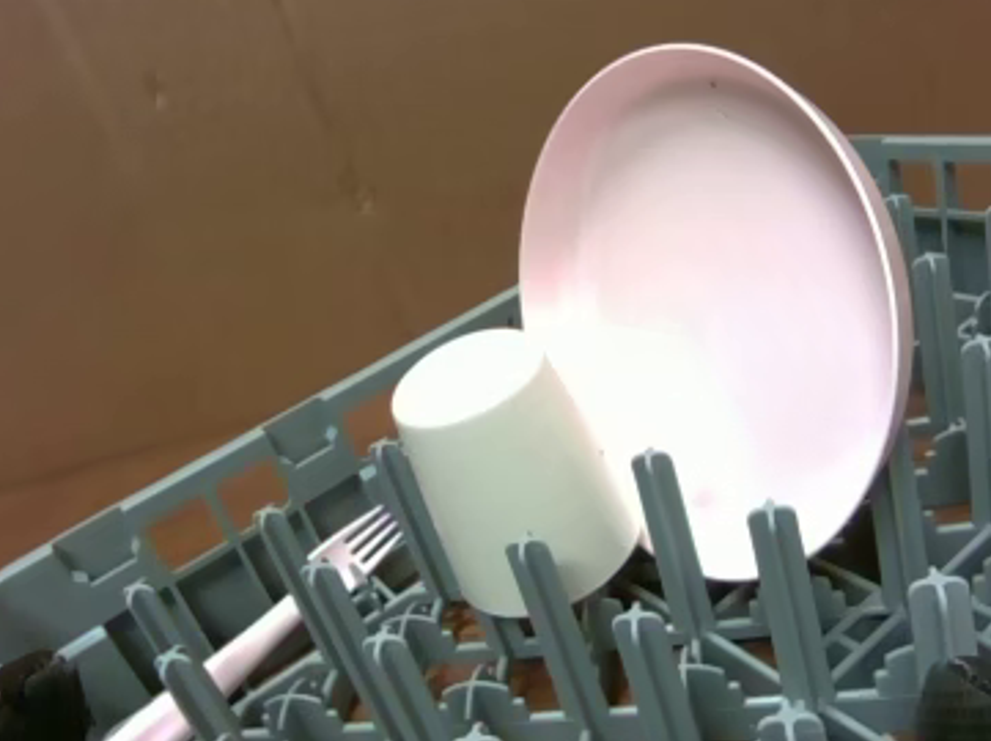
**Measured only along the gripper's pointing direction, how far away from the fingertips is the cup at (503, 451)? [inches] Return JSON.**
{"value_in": 7.3}

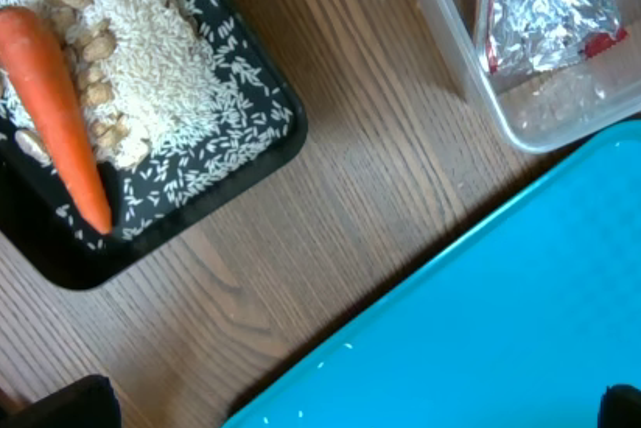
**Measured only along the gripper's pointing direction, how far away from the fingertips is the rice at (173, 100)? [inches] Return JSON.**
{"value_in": 9.3}

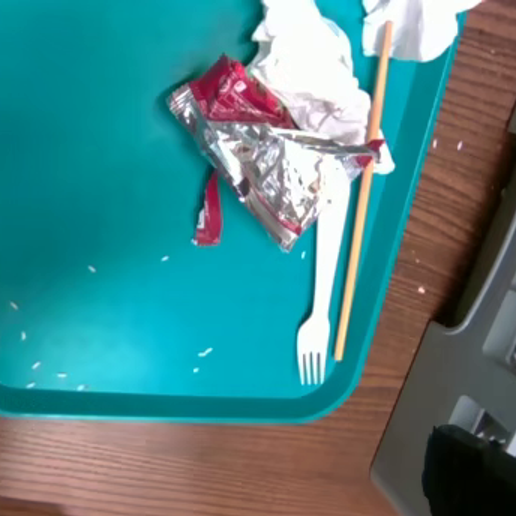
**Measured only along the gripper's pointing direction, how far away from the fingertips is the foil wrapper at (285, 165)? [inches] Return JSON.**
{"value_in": 8.8}

